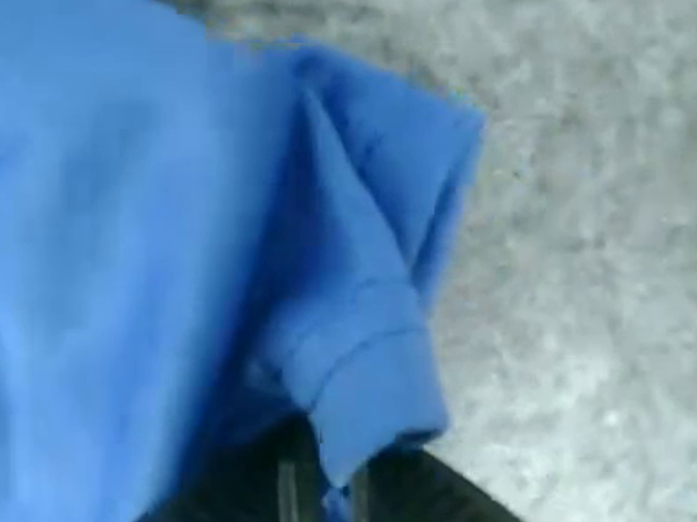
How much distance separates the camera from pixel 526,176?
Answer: approx. 115 mm
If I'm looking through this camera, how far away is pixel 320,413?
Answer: approx. 116 mm
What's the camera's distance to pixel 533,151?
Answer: approx. 114 mm
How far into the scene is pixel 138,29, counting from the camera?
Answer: approx. 101 mm
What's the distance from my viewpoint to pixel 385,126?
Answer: approx. 105 mm
